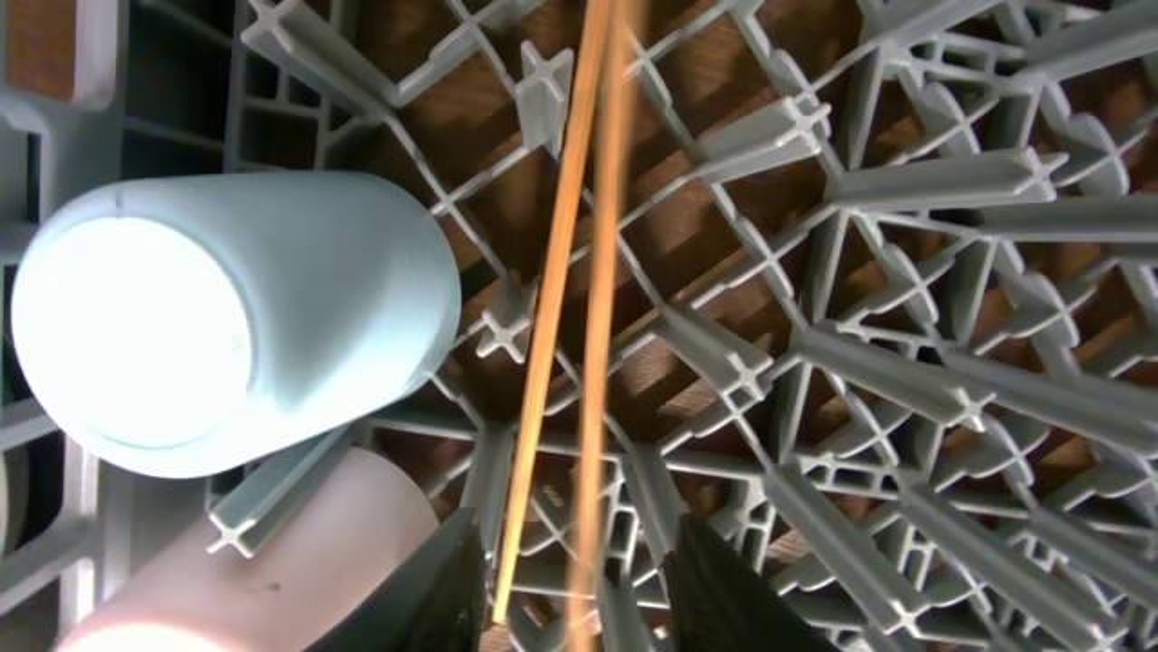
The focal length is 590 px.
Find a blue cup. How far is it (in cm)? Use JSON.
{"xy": [219, 316], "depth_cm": 10.5}
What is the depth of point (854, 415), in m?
0.212
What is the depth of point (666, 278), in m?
0.215
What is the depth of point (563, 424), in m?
0.215
